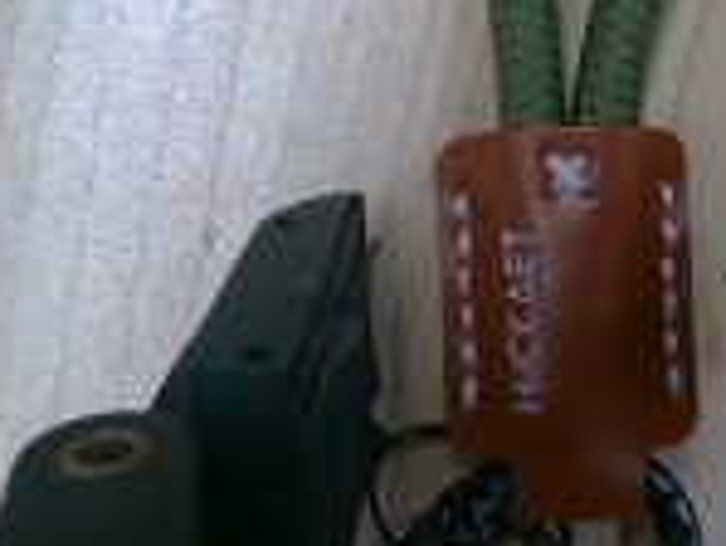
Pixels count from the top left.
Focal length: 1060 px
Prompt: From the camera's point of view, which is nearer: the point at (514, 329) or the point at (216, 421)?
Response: The point at (216, 421)

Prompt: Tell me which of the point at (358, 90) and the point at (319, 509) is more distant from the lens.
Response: The point at (358, 90)

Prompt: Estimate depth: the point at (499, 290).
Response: Approx. 10.6 centimeters

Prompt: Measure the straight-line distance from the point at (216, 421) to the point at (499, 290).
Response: Approx. 3.9 centimeters

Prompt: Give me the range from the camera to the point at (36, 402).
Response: Approx. 11.8 centimeters

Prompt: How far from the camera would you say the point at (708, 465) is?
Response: Approx. 11.5 centimeters

